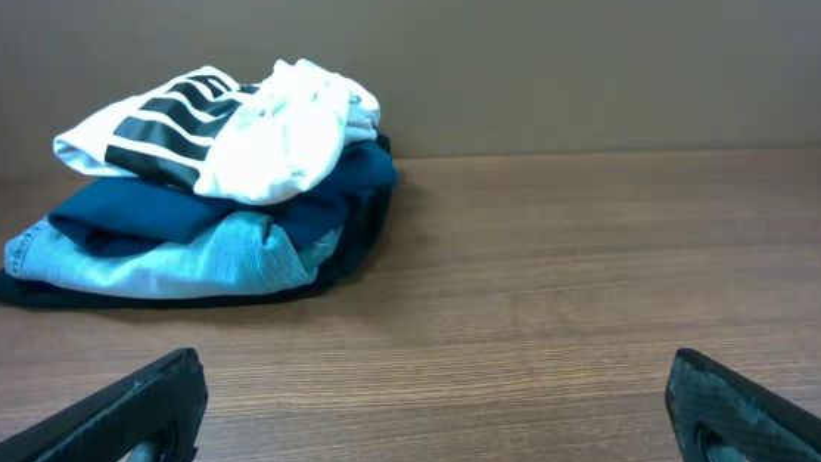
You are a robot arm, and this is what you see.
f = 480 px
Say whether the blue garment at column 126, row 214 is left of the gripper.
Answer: yep
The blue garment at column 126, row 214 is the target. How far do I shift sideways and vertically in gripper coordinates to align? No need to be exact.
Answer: left 23 cm and down 9 cm
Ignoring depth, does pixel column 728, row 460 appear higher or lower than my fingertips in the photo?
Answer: lower
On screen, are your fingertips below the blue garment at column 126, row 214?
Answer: yep
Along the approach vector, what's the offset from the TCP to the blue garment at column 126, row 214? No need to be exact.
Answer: 23 cm
